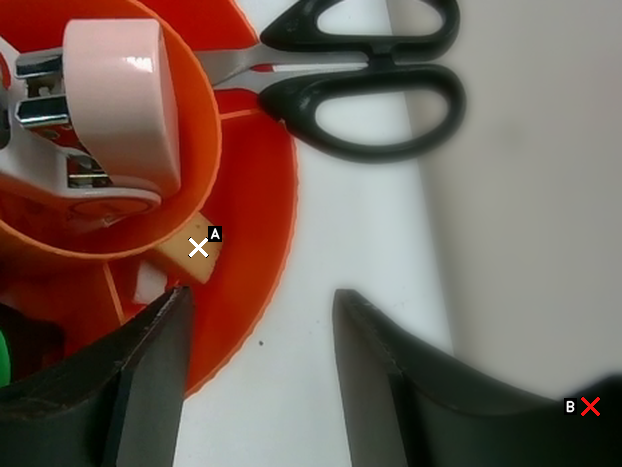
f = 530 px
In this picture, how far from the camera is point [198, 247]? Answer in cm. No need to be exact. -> 17 centimeters
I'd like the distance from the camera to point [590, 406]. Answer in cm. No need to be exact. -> 4 centimeters
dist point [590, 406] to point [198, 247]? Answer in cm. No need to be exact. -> 15 centimeters
